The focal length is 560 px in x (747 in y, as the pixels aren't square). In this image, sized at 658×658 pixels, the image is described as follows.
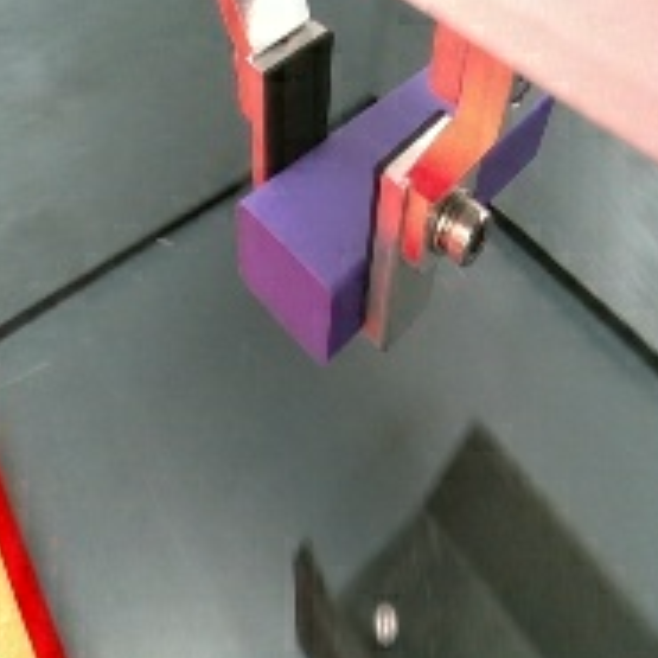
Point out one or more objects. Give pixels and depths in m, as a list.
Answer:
- fixture (517,641): 0.237 m
- grey floor (179,446): 0.286 m

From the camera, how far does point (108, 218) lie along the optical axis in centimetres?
33.7

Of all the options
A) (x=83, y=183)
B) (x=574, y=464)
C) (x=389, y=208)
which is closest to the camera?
(x=389, y=208)

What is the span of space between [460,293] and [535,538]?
0.135m

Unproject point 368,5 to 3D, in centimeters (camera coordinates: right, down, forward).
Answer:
(2.8, -17.8, 41.9)

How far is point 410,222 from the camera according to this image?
4.63 inches

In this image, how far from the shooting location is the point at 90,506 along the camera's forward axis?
268 millimetres

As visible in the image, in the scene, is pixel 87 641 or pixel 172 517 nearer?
pixel 87 641

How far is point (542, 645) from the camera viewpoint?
9.19 inches

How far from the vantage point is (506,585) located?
0.243m

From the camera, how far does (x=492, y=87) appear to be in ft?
0.337

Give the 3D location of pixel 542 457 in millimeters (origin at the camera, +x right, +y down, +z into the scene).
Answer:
(110, 50, 290)

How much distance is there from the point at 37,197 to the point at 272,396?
6.43 inches

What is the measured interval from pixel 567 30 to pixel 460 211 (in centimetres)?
4.9

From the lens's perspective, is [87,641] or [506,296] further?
[506,296]

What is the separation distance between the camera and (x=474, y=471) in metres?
0.254

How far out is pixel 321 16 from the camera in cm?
40.0

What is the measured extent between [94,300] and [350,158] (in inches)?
9.09
